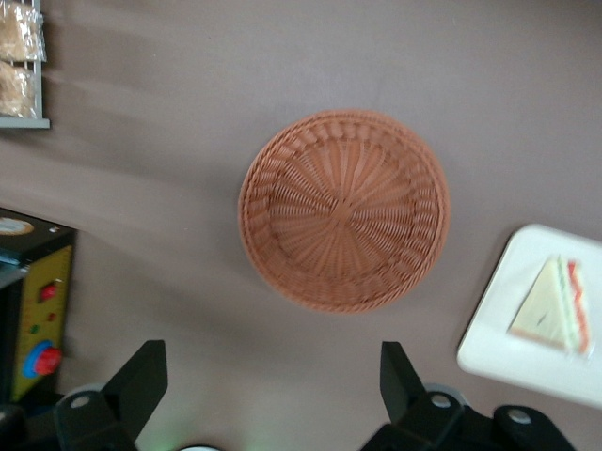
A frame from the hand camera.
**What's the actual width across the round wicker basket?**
Close to 0.29 meters.

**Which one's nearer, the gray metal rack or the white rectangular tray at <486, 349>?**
The gray metal rack is nearer.

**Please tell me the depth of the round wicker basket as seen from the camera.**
Approximately 0.55 meters.

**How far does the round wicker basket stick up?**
It stands 0.06 meters high.

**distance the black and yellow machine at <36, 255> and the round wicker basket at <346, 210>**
Roughly 0.44 meters.

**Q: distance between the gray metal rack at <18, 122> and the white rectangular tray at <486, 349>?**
Close to 0.79 meters.

